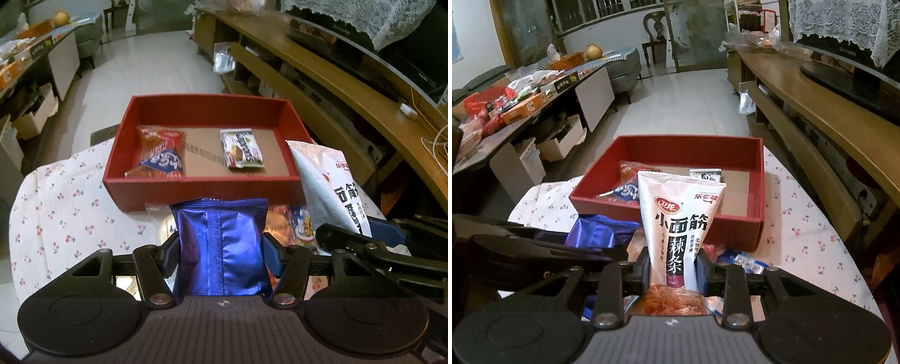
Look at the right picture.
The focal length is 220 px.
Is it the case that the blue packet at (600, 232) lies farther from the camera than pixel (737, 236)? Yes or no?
no
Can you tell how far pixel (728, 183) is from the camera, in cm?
I'd estimate 38.6 cm.
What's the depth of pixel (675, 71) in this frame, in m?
Estimated at 2.421 m.
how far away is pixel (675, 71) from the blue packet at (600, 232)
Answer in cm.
The distance is about 260.4 cm.
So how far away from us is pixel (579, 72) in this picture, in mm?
It's 1102 mm away.
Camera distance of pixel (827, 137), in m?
Roughly 0.374 m from the viewpoint.
